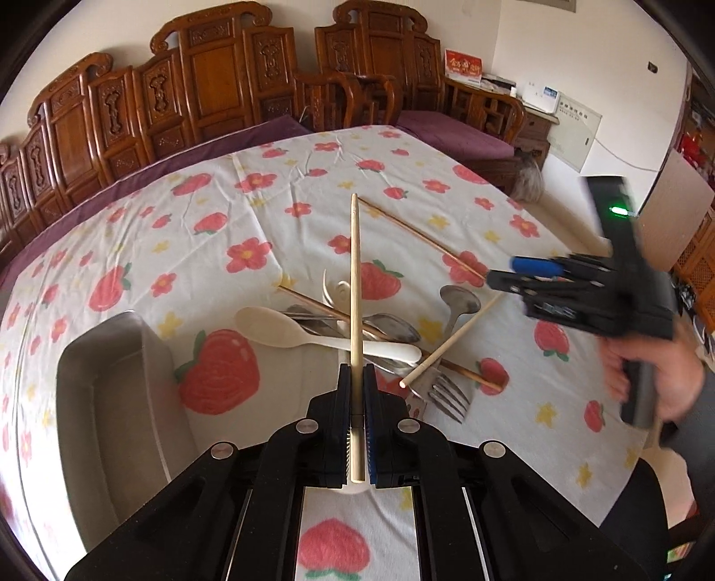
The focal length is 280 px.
I'd like to know which is nearer the camera: pixel [264, 221] or pixel [582, 340].
A. pixel [582, 340] B. pixel [264, 221]
A. pixel [582, 340]

Find the distance between pixel [208, 121] and the camera.
A. 0.406 m B. 0.818 m
B. 0.818 m

What's the z-distance of pixel [218, 156] from the camera?
A. 0.734 m B. 0.362 m C. 3.013 m D. 1.487 m
A. 0.734 m

Compare the depth of pixel [408, 173] and pixel [250, 312]; which is closer to the camera?
A. pixel [408, 173] B. pixel [250, 312]
B. pixel [250, 312]

